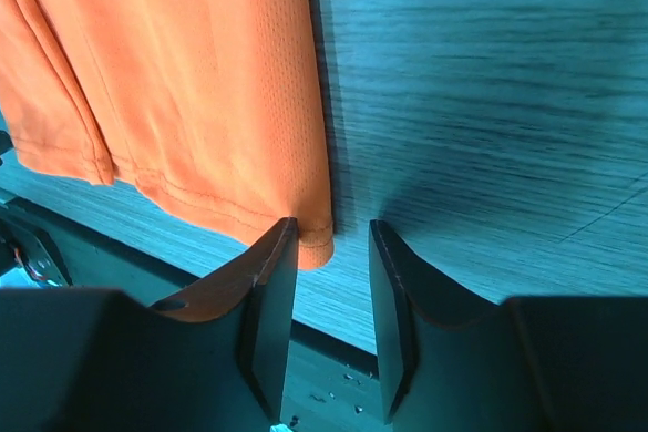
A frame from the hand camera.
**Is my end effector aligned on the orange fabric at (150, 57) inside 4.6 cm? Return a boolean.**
False

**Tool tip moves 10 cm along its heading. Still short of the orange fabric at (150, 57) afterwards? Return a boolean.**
False

